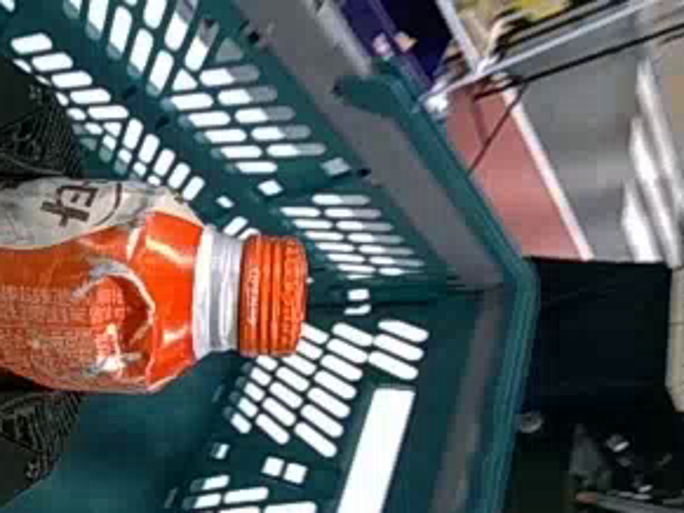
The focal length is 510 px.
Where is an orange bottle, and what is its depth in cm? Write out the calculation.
Position in the image: (17, 283)
Edge pixels: (66, 388), (79, 179)
Size in the image = √((79 − 66)² + (388 − 179)²) = 209 px
Actual size ≈ 6.5 cm
Distance = focal length × actual size ÷ size in the image = 510 × 6.5 ÷ 209 = 15.9 cm
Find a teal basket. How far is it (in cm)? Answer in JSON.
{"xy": [515, 354], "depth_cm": 28.6}
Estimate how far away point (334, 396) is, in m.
0.36
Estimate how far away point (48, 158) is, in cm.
16.1
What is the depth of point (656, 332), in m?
1.47
